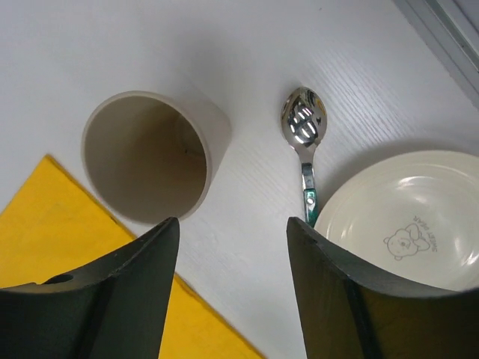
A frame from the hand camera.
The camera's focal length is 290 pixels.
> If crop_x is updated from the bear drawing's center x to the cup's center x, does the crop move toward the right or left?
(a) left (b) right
a
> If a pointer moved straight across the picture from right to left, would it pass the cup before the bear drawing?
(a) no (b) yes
a
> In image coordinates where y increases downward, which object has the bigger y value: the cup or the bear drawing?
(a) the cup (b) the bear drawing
b
